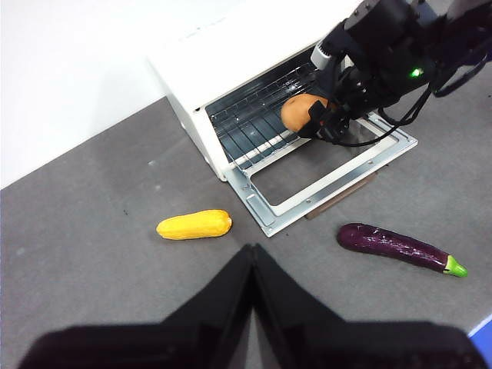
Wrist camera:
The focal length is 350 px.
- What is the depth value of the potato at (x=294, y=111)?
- ~53.9 cm.
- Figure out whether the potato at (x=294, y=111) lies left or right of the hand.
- Right.
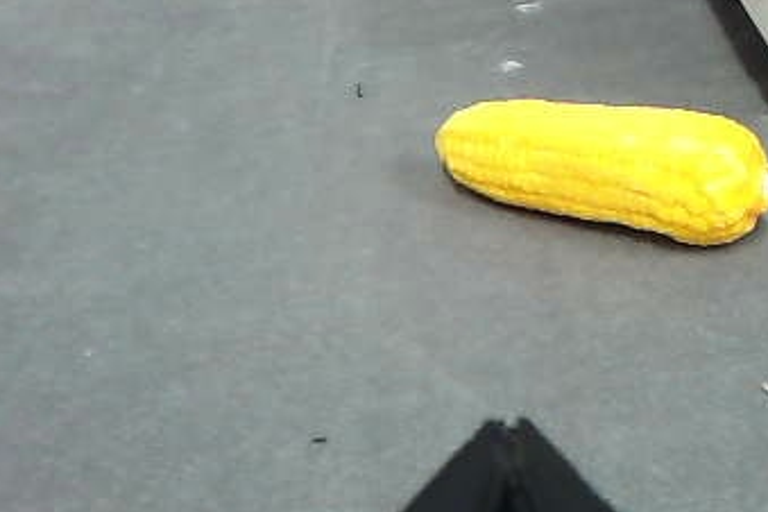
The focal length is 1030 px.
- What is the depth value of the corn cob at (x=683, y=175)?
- ~34.4 cm.
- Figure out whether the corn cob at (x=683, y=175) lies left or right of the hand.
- Right.
